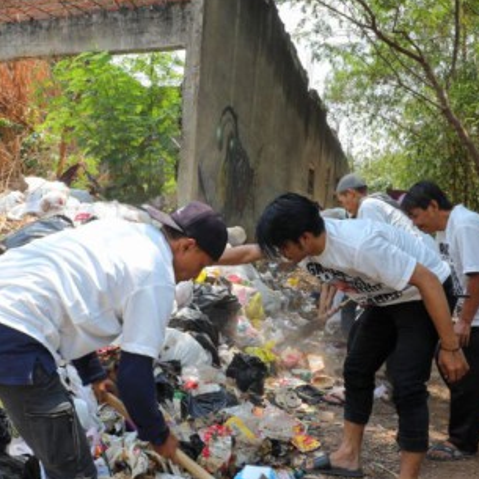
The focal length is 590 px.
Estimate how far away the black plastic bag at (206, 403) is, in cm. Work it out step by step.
Opposite edges: (181, 408), (237, 399)
Physical size ≈ 33.6 cm
Size in the image = √((237 - 181)² + (408 - 399)²) = 57 px
Depth = focal length · physical size / size in the image = 590 · 33.6 / 57 = 347.8 cm
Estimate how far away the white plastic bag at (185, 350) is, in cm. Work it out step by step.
Opposite edges: (161, 350), (212, 362)
Physical size ≈ 35.1 cm
Size in the image = √((212 - 161)² + (362 - 350)²) = 52 px
Depth = focal length · physical size / size in the image = 590 · 35.1 / 52 = 398.2 cm
